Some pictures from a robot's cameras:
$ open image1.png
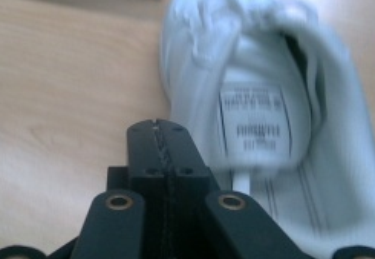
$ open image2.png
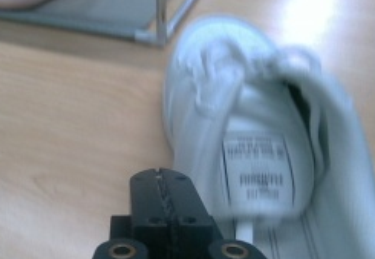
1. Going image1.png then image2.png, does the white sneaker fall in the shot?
yes
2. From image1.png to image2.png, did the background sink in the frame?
yes
